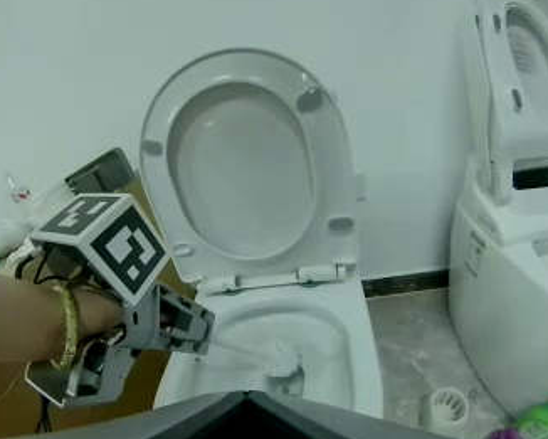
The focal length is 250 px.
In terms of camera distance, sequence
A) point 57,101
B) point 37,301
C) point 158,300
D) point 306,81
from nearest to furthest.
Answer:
point 37,301, point 158,300, point 306,81, point 57,101

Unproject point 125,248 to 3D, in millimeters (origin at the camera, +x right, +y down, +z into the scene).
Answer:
(-105, 17, 162)

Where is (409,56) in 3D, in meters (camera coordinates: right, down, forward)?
(0.334, -0.411, 0.569)

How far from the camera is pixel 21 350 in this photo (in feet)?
0.35

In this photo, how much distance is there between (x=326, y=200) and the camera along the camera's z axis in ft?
1.35

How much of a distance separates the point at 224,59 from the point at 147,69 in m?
0.39

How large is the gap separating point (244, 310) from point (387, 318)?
1.885 ft

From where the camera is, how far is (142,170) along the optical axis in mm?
428

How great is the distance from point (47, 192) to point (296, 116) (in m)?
0.57

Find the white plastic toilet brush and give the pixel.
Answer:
(281, 369)

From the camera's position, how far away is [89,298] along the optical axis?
0.15m

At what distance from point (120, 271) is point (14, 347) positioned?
9.4 cm

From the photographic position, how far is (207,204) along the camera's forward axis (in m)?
0.45

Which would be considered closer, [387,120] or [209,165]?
[209,165]

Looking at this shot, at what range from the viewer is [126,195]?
0.577 ft

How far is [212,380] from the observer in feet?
1.37

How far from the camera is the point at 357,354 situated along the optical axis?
34.0cm
